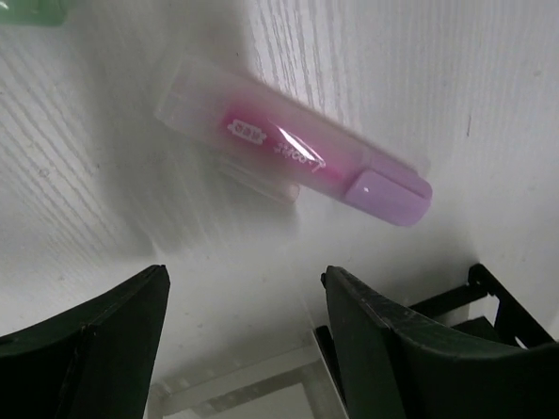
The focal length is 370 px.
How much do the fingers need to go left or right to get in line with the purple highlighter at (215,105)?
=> 8 mm to the left
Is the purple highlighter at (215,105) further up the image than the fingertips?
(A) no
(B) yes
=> B
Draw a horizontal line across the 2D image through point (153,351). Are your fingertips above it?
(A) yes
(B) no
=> A
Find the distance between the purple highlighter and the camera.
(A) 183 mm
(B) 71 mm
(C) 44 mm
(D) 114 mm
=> D
